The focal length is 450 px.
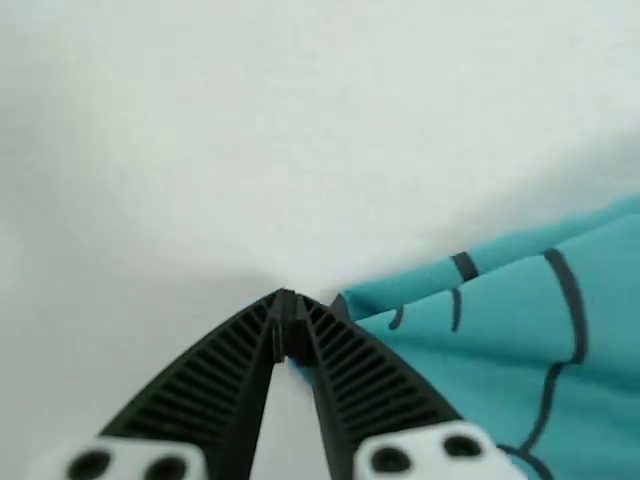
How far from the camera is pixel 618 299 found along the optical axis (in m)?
0.13

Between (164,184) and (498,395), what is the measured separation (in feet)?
0.41

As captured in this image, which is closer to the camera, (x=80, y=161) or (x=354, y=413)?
(x=354, y=413)

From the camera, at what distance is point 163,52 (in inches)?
5.74

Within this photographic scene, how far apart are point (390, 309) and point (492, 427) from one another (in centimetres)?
4.7

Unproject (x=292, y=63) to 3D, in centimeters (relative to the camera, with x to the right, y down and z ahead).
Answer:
(-0.8, -5.5, 14.1)

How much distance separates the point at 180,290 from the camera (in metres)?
0.15

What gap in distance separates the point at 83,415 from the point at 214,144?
105 millimetres

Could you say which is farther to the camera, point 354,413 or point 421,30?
point 421,30

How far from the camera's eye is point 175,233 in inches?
5.96

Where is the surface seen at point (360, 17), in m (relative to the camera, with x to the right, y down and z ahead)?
(0.012, -0.067, 0.137)

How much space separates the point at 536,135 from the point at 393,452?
103mm

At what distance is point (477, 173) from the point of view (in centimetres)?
13.8

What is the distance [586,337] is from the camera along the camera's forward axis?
131 mm

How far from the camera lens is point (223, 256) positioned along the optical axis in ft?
0.49

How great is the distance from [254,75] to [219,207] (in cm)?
4.3

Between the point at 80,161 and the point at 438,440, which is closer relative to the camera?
the point at 438,440

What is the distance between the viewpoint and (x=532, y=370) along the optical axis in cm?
13.8

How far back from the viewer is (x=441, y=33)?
0.14 meters

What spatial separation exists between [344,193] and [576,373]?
8.8cm

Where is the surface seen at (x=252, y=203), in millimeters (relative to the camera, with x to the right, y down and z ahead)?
(-22, -11, 147)
